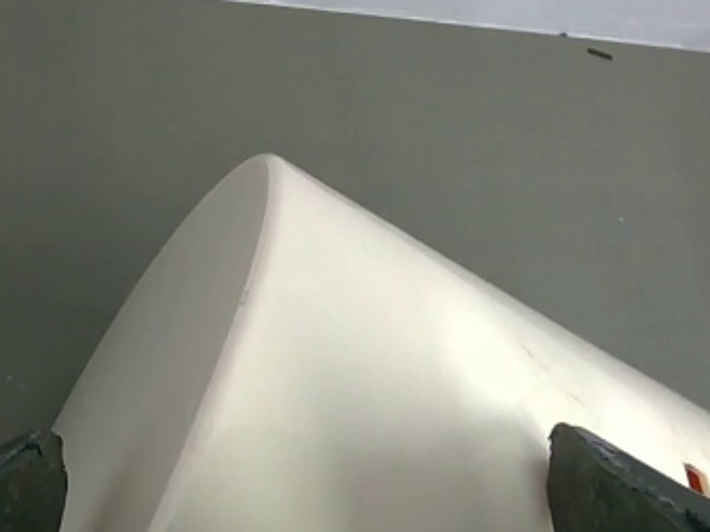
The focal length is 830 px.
**Question:** What is the distance between the surface at (535, 294) and the surface at (453, 488), measured point to point?
[a] 123 millimetres
[b] 209 millimetres
[c] 358 millimetres
[d] 72 millimetres
**Answer:** [c] 358 millimetres

**Question:** Of the surface at (449, 98) and the surface at (453, 488), which is a longer way from the camera?
[a] the surface at (449, 98)
[b] the surface at (453, 488)
**Answer:** [a] the surface at (449, 98)

**Question:** I want to know how far the surface at (282, 357) is from the camera.
[a] 126 millimetres
[b] 74 millimetres
**Answer:** [a] 126 millimetres

